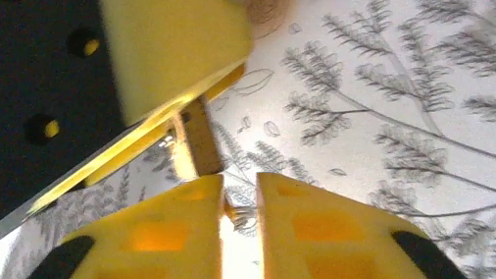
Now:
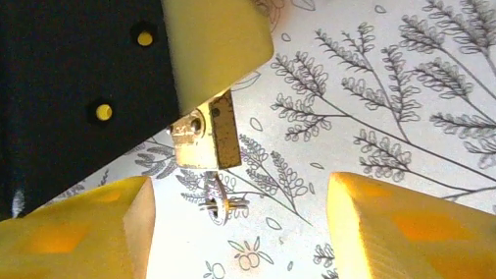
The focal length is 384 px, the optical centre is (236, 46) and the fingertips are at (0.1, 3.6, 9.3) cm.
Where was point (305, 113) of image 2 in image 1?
[321, 111]
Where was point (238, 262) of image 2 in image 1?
out of view
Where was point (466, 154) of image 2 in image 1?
out of view
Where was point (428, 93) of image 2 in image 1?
[461, 72]
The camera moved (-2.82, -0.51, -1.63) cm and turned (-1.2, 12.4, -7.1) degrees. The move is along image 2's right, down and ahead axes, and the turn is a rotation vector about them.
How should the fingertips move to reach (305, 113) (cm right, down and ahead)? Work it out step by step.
Match in image 1: (321, 111)
Lens distortion: small
With the camera's turn undone = (321, 111) rotated by (1.2, -12.4, 7.1) degrees = (229, 106)
Disparity in x = 229 - 305 = -76 px
Pixels from centre = 229 - 236 = -7 px
Depth = (focal length * move right - pixels from centre * move ahead) / disparity = (384 * (-2.82) - (-7) * (-1.63)) / (-76) = (-1082.88 - 11.41) / (-76) = -1094.29 / (-76) = 14.4 cm
Right of the camera = (x - centre x) * depth / focal length = (305 - 236) * 14.4 / 384 = 2.6 cm
Down from the camera = (y - centre y) * depth / focal length = (113 - 46) * 14.4 / 384 = 2.5 cm
Offset = (right, down, depth) - fingertips = (2.6, 2.5, 14.4) - (0.1, 3.6, 9.3) = (2.5, -1.1, 5.1) cm
Between the fingers? no
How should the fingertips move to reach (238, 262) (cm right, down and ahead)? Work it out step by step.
Match in image 1: out of view, so can't triangulate
Depth ~ 14.4 cm
Right of the camera = (x - centre x) * depth / focal length = (238 - 236) * 14.4 / 384 = 0.1 cm
Down from the camera = (y - centre y) * depth / focal length = (262 - 46) * 14.4 / 384 = 8.1 cm
Offset = (right, down, depth) - fingertips = (0.1, 8.1, 14.4) - (0.1, 3.6, 9.3) = (0.0, 4.5, 5.1) cm
Between the fingers? no
